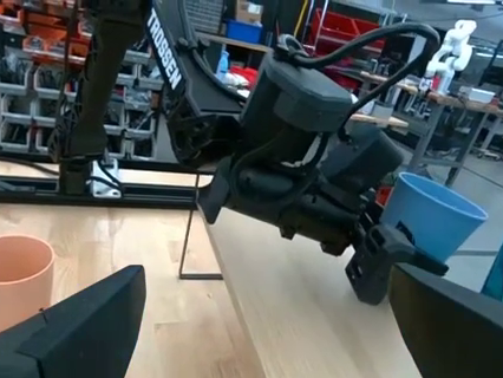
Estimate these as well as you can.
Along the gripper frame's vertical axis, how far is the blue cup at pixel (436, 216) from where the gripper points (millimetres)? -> 58 millimetres down.
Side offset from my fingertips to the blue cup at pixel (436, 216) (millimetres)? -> 162 millimetres to the right.
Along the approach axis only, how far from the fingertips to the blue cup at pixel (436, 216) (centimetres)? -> Approximately 20.2 centimetres.
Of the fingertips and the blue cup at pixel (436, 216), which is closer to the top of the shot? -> The blue cup at pixel (436, 216).
